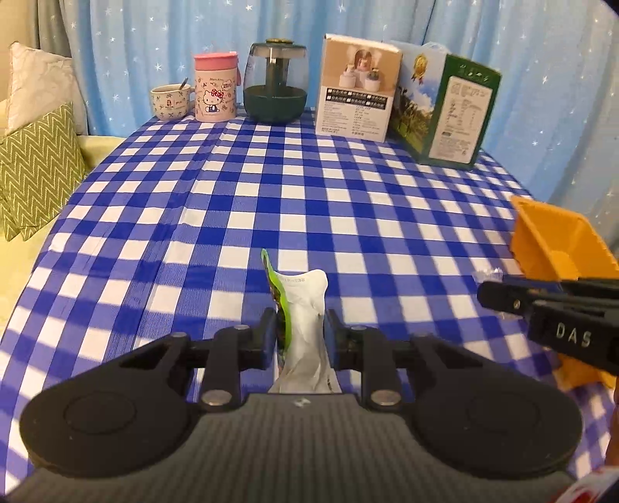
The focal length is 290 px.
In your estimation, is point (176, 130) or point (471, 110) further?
point (176, 130)

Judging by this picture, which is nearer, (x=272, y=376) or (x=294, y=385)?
(x=294, y=385)

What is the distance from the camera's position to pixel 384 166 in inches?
16.89

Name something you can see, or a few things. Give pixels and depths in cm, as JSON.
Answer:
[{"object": "spoon", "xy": [183, 84], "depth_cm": 46.8}, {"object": "beige box", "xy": [356, 89], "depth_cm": 44.4}, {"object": "pink Hello Kitty mug", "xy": [215, 88], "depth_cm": 47.4}, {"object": "green carton", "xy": [448, 112], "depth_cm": 38.8}, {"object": "dark green jar", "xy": [276, 83], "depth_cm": 48.9}]

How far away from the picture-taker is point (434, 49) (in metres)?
0.345

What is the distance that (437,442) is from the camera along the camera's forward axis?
42 millimetres

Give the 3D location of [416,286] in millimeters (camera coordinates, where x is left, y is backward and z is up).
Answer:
(-112, -263, -41)

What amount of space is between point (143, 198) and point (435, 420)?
36.3 centimetres

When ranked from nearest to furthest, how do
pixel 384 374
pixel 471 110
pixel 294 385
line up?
pixel 384 374
pixel 294 385
pixel 471 110

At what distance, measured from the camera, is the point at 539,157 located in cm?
65.8

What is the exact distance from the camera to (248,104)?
1.655 feet

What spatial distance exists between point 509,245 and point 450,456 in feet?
1.284

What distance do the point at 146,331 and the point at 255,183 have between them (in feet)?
0.735

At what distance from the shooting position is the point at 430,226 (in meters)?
0.332

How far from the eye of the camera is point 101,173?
0.352 m

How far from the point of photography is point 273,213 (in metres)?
0.319

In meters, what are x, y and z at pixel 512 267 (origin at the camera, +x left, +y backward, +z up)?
(-0.269, -0.296, -0.029)

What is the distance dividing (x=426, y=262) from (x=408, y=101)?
337 millimetres
